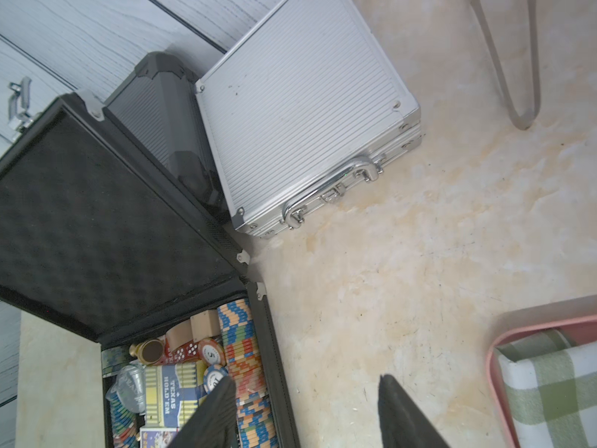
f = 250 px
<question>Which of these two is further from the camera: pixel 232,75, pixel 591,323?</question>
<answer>Probably pixel 232,75.</answer>
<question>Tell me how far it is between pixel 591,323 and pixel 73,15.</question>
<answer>Close to 59.7 centimetres.</answer>
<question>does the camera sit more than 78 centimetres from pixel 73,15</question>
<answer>no</answer>
